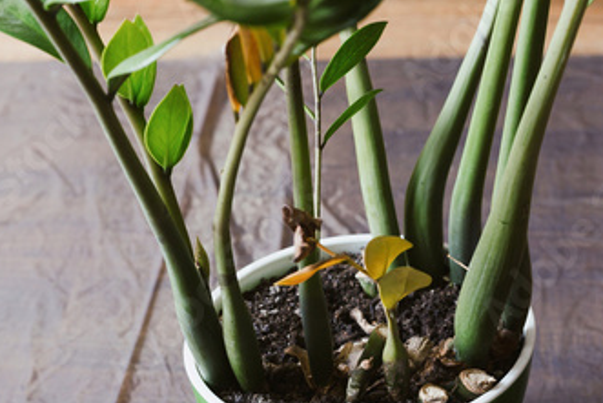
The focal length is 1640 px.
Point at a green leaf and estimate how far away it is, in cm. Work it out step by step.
Location: (157, 50)
Edge pixels: (108, 77), (217, 19)
Size in pixels = √((217 − 108)² + (77 − 19)²) = 123 px
Actual size ≈ 5.2 cm
Depth = focal length × actual size / size in pixels = 1640 × 5.2 / 123 = 69.3 cm
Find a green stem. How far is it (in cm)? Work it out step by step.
Location: (221, 236)
Edge pixels: (243, 389), (301, 6)
Size in pixels = √((301 − 243)² + (389 − 6)²) = 387 px
Actual size ≈ 19.6 cm
Depth = focal length × actual size / size in pixels = 1640 × 19.6 / 387 = 83.1 cm
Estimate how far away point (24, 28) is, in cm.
78.7
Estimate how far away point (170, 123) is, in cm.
80.1
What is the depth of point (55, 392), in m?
1.08
